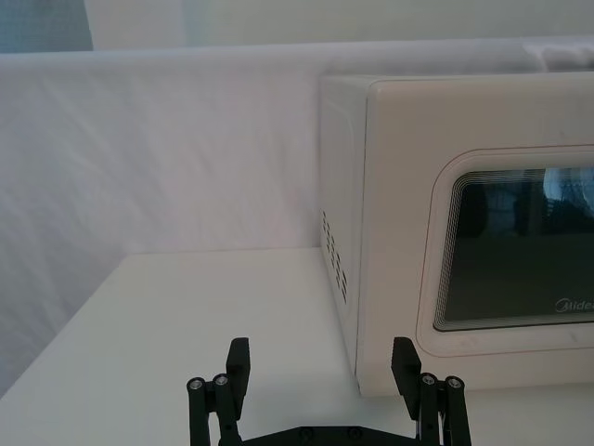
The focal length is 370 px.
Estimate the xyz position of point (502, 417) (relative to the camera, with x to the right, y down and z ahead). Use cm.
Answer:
(16.1, 15.5, 29.0)

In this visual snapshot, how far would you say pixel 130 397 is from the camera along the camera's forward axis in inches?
12.90

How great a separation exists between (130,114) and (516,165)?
1.513 feet

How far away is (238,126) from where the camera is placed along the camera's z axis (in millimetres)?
506

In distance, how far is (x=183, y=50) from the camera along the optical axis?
1.521 ft

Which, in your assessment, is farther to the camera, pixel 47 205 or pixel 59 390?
pixel 47 205

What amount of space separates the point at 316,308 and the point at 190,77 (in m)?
0.334

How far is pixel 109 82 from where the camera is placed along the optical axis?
471 mm

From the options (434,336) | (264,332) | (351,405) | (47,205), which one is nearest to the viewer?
(434,336)

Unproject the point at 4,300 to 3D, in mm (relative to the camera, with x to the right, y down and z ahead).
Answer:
(-479, 125, 590)

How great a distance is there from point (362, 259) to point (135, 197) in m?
0.407

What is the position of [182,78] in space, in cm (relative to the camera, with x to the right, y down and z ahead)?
(-15.3, -18.7, 47.5)

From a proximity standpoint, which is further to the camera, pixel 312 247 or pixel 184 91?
pixel 312 247

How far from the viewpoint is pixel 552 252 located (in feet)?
0.849

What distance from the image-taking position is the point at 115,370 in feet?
1.167

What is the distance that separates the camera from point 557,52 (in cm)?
48.8

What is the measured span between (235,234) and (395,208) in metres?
0.379

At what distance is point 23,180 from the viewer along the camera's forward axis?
0.516 metres

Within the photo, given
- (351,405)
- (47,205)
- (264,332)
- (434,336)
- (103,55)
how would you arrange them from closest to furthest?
(434,336), (351,405), (264,332), (103,55), (47,205)

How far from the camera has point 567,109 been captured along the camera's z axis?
0.691 feet

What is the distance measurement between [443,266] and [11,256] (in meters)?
0.623

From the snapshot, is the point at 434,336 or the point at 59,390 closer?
the point at 434,336

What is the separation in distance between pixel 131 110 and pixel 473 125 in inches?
17.20
